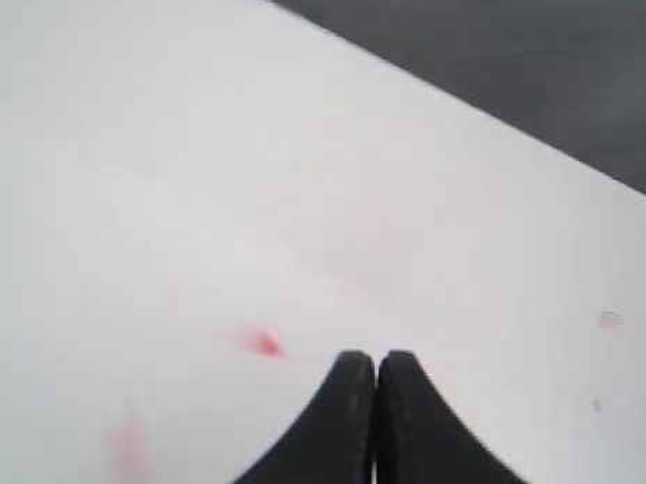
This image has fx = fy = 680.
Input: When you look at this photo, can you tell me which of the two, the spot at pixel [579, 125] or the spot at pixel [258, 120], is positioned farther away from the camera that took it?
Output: The spot at pixel [579, 125].
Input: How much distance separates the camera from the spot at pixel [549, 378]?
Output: 46.8 centimetres.
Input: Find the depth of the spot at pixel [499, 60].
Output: 90.5 centimetres.
